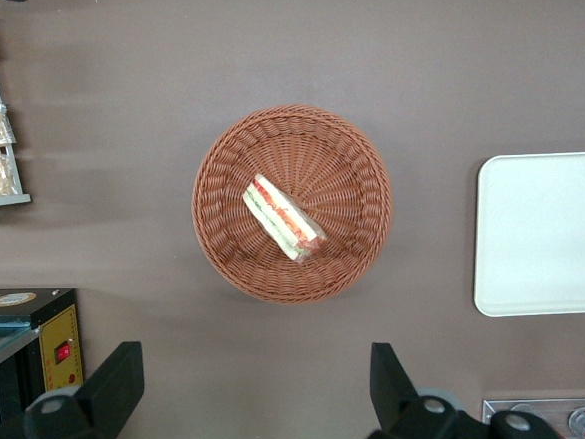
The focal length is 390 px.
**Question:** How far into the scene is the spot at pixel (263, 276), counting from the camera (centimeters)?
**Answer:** 61.2

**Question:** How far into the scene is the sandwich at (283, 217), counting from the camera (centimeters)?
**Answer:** 53.2

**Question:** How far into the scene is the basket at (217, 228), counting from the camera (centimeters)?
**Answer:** 60.1

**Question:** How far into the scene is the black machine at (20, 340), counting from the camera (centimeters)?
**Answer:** 50.1

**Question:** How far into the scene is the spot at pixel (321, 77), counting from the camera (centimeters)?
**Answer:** 59.4

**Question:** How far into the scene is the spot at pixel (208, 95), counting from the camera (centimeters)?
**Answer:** 59.7

